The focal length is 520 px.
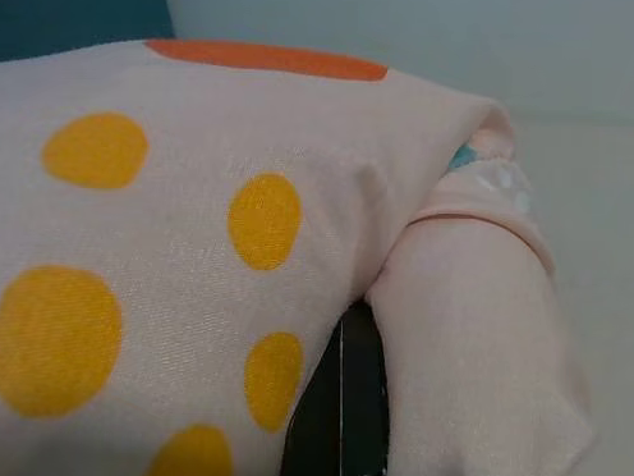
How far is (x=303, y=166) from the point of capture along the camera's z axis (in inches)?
2.99

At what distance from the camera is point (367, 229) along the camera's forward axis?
86 millimetres

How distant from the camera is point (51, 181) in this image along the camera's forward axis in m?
0.064

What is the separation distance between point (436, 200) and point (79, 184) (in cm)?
6.3

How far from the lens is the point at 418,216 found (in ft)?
0.316

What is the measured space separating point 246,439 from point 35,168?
4.2 cm

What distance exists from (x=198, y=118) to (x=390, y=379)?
1.81 inches

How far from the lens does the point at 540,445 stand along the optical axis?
0.062m

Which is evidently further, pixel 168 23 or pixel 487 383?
pixel 168 23

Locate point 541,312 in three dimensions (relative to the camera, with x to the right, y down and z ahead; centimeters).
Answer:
(3.6, 1.2, 8.1)

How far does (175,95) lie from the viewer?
77mm

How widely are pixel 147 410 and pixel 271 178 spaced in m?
0.033

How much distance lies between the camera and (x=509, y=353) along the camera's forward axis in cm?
7.1

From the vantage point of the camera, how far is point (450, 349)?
0.071 m

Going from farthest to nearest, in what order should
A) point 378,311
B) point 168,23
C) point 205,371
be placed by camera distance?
1. point 168,23
2. point 378,311
3. point 205,371

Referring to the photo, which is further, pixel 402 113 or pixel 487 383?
pixel 402 113

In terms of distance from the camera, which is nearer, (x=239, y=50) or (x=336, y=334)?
(x=336, y=334)

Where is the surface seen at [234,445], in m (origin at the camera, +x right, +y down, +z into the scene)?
(-0.010, 0.025, 0.062)

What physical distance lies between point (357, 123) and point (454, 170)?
0.095 feet

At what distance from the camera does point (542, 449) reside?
0.204ft

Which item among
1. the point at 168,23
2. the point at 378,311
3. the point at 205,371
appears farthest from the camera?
the point at 168,23

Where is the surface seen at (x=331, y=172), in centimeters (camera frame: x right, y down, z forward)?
(0.2, -1.0, 7.9)
